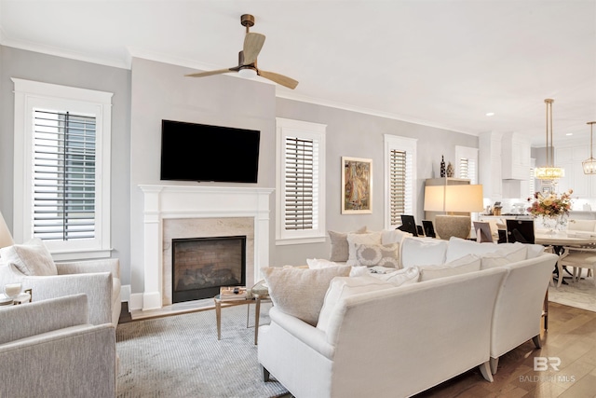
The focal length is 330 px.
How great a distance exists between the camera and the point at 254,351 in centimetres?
277

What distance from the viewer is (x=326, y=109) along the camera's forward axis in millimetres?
5535

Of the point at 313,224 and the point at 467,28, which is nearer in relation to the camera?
the point at 467,28

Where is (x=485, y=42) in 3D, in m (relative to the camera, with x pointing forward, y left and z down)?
(3.36, -1.92, -1.60)

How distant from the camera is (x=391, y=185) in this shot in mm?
6371

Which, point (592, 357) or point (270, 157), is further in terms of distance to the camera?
point (270, 157)

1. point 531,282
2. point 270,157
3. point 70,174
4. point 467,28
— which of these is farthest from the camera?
point 270,157

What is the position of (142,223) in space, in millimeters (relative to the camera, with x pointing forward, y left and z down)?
(3783, 1801, 280)

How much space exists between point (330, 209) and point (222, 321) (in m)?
2.73

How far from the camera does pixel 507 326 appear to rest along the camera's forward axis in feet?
8.05

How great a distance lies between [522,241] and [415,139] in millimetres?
2831

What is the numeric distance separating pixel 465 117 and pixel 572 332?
4.37 metres

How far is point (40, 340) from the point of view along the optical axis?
4.63 ft

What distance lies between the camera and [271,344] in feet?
7.00

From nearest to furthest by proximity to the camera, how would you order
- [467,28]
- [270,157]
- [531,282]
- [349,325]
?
1. [349,325]
2. [531,282]
3. [467,28]
4. [270,157]

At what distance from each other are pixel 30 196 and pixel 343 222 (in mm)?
4296

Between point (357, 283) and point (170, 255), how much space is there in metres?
2.83

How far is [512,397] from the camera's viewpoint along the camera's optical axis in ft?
7.04

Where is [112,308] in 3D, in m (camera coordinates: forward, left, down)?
(2.71, 1.53, 0.90)

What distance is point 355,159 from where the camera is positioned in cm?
582

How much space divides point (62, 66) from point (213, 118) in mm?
1708

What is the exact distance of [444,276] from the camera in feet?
6.76
